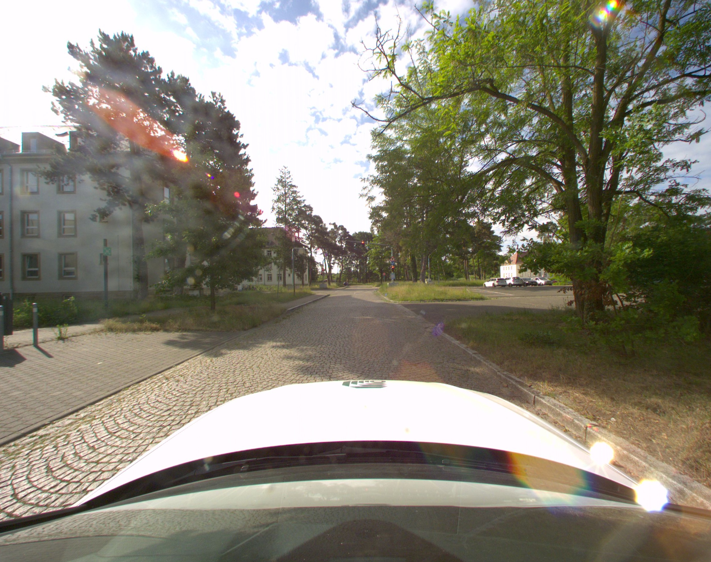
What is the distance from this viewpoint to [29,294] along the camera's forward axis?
859 inches

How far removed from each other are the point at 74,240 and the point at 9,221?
220 inches

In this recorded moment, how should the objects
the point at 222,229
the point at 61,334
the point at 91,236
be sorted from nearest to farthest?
the point at 61,334 < the point at 222,229 < the point at 91,236

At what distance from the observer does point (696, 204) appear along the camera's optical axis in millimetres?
7278

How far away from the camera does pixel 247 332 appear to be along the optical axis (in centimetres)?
901

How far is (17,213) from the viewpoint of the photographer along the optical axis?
21.9 metres

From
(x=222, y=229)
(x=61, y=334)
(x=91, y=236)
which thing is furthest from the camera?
(x=91, y=236)

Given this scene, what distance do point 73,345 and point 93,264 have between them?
20.8 meters

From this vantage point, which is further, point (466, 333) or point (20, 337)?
point (20, 337)

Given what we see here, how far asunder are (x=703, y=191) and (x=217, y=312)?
56.2 ft

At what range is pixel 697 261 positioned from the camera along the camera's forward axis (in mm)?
5320

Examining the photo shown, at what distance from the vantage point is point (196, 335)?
333 inches

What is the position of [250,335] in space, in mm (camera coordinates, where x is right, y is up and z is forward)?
(-3455, -1715, 8312)

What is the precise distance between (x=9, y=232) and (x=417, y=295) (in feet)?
110

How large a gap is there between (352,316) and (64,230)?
2769cm

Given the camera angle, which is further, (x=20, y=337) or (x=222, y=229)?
(x=222, y=229)

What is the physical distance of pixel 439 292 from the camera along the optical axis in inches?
792

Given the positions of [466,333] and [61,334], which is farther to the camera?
[61,334]

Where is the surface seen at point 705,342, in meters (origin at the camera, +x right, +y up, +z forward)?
(6.76, -1.21, 5.21)

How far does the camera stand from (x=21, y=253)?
21.8m

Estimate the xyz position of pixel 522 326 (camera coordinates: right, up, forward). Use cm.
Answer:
(417, -119, 685)

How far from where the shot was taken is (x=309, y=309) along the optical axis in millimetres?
15131

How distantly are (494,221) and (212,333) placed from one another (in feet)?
28.3
